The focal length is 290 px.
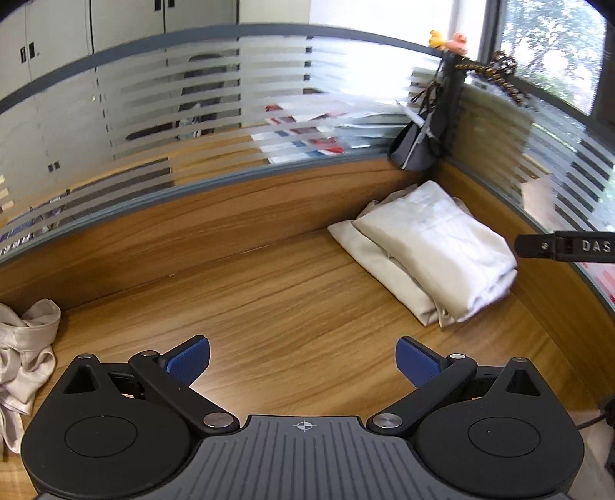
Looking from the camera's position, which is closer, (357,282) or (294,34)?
(294,34)

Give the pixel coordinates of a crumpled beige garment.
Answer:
(23,350)

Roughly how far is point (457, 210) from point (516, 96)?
0.770ft

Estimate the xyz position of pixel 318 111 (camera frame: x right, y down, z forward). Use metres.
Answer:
(0.019, -0.227, 0.379)

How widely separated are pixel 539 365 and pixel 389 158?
457mm

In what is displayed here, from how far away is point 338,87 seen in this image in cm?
36.1

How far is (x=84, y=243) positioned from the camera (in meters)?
0.324

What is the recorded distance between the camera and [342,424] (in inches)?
2.39

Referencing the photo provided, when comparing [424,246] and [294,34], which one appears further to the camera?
[424,246]

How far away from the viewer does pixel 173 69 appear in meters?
0.251

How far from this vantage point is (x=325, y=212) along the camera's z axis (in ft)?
1.679

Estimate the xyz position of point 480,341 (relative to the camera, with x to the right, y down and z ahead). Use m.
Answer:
(0.267, 0.115, 0.369)

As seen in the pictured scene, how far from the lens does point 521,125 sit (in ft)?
1.127

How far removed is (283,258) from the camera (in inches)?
18.66

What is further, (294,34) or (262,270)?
(262,270)

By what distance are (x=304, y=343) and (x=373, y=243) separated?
211 millimetres

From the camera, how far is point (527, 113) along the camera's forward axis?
12.68 inches

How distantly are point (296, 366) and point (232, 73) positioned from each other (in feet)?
1.225
